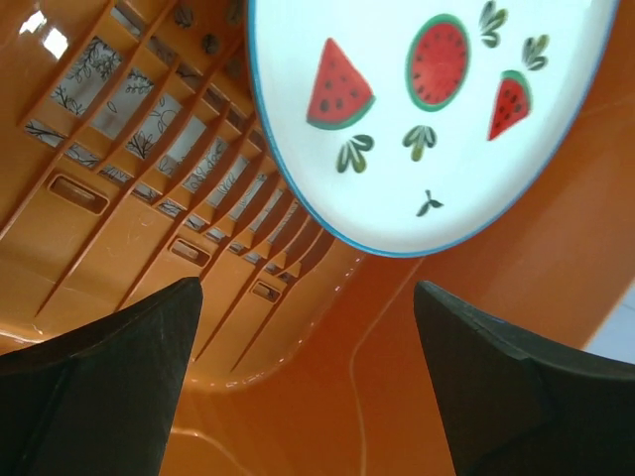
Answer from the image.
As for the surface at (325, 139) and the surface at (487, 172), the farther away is the surface at (487, 172).
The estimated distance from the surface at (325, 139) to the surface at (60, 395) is 13.0 centimetres.
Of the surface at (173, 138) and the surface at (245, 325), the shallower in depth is the surface at (173, 138).
